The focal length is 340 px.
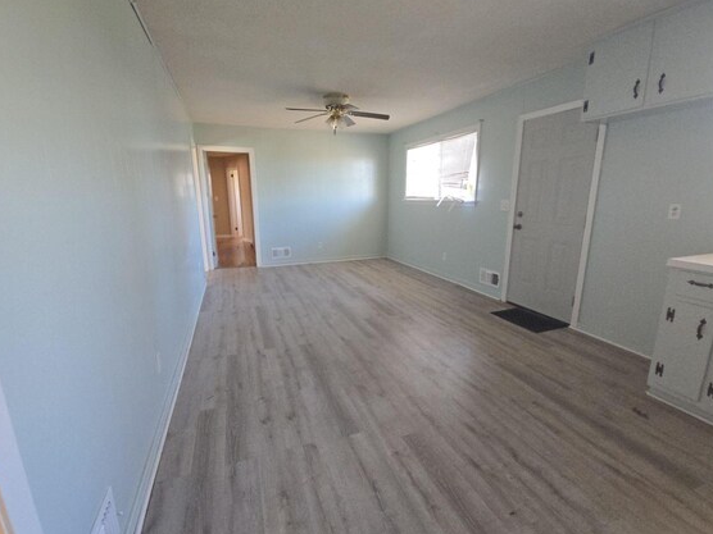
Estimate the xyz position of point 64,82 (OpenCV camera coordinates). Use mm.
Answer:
(-937, -593, 1107)

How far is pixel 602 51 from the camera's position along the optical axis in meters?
2.67

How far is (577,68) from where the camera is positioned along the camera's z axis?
308 cm

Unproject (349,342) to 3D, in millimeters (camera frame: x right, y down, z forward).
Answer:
(-60, 688, 3061)

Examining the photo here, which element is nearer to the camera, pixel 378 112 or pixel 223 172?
pixel 378 112

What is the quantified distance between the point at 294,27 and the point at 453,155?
10.3 feet

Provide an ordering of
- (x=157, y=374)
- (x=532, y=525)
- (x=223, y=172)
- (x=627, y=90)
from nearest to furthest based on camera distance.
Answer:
(x=532, y=525) < (x=157, y=374) < (x=627, y=90) < (x=223, y=172)

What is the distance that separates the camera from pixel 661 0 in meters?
2.16

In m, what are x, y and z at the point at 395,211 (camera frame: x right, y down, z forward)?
(0.76, -1.06, 6.58)

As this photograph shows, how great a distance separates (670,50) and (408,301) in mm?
3076

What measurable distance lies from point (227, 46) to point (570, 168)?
127 inches

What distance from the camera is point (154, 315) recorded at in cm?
199

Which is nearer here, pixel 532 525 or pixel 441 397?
pixel 532 525

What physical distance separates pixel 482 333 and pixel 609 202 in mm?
1572

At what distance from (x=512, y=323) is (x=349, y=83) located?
3.03 meters

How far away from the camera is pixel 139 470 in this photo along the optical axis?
4.91ft

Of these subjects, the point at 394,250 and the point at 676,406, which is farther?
the point at 394,250

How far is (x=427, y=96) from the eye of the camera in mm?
4151

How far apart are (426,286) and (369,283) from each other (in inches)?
32.8

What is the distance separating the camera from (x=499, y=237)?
13.7 ft

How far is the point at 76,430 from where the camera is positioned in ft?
3.22

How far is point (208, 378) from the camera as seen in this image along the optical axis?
2.51m

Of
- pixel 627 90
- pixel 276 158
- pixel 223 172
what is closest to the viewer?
pixel 627 90
